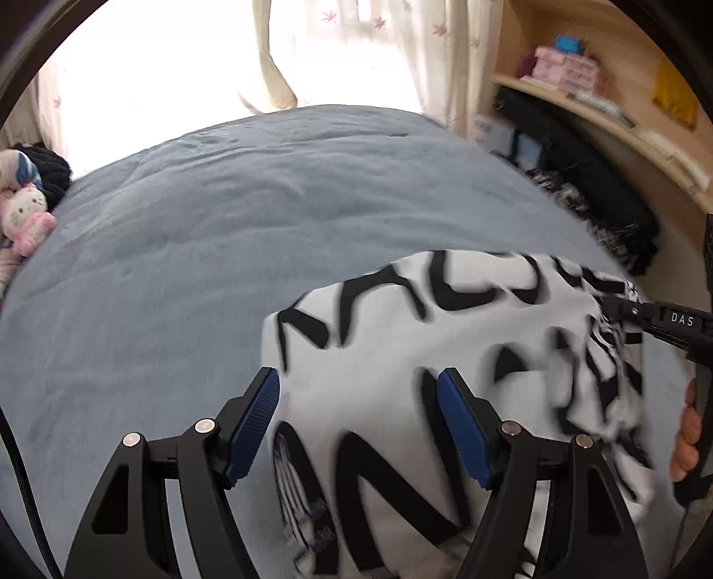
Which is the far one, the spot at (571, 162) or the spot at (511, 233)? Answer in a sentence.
Of the two, the spot at (571, 162) and the spot at (511, 233), the farther is the spot at (571, 162).

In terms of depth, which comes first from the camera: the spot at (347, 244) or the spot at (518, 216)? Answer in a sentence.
In the comparison between the spot at (347, 244) and the spot at (518, 216), the closer to the camera is the spot at (347, 244).

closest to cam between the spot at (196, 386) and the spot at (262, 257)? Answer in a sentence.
Of the spot at (196, 386) and the spot at (262, 257), the shallower in depth is the spot at (196, 386).

